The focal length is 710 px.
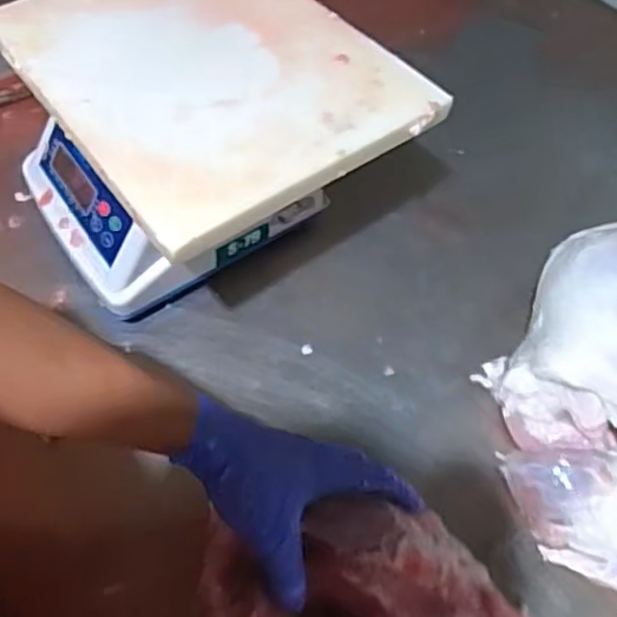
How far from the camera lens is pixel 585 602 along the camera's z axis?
60.8 cm

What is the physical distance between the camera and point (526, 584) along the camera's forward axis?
609 mm

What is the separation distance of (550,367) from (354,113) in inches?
10.50

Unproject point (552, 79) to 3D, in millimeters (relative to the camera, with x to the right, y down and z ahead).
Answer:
(330, -314, 967)

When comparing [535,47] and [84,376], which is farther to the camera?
[535,47]

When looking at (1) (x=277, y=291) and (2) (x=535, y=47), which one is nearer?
(1) (x=277, y=291)

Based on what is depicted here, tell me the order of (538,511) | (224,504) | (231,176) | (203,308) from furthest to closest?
1. (203,308)
2. (538,511)
3. (231,176)
4. (224,504)

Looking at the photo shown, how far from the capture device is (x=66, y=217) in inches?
26.80

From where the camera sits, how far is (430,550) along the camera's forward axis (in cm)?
50.1

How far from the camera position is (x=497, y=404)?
2.215 ft

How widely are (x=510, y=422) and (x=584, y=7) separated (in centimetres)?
72.8

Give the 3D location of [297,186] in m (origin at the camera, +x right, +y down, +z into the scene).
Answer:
(-0.009, -0.099, 0.563)

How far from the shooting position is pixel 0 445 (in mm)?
608

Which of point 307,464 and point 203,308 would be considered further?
point 203,308

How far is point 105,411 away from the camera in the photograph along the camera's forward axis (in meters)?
0.42

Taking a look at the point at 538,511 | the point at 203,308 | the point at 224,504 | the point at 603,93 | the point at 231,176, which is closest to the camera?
the point at 224,504

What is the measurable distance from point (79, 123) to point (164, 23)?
16.1 centimetres

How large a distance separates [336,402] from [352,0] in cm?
66.1

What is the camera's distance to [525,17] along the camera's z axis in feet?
3.43

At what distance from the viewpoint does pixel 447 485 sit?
2.085 feet

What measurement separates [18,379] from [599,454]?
46.9 centimetres

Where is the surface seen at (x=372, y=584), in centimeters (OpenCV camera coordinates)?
(3.6, 16.5, 47.7)

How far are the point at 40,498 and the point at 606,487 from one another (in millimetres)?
458
